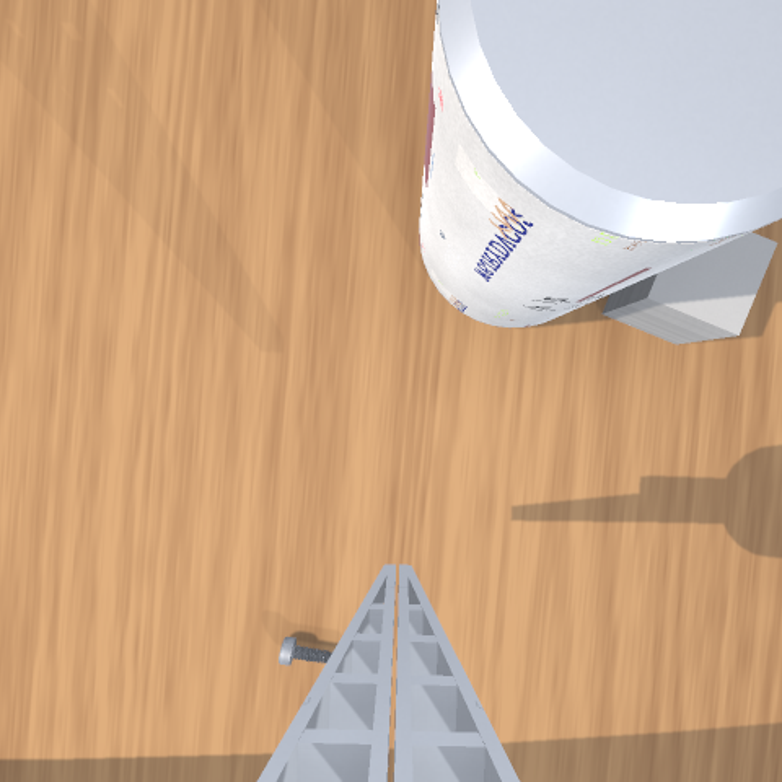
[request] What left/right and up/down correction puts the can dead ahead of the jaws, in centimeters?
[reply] Right 3.6 cm, up 9.2 cm
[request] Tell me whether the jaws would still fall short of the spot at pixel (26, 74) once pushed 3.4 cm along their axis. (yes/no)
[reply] Yes
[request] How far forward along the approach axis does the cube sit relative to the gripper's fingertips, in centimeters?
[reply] 1.8 cm
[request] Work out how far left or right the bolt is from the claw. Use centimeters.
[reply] Left 3.9 cm
